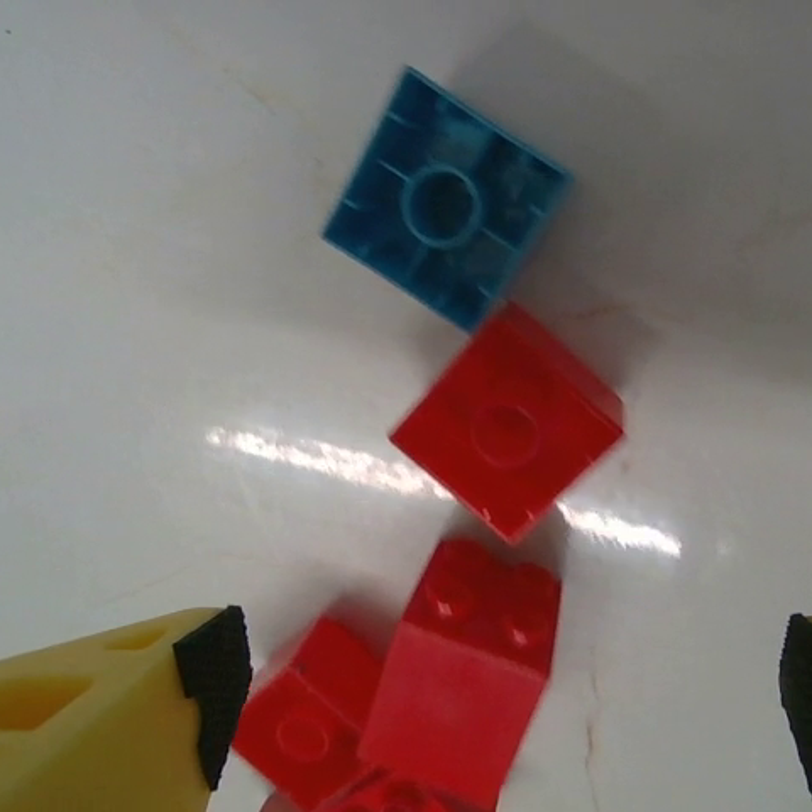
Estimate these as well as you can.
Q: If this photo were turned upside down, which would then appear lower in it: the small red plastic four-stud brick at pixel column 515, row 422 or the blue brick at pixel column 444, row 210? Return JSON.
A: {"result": "the blue brick"}
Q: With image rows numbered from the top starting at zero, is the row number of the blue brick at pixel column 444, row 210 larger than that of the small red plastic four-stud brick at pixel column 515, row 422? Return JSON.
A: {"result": "no"}
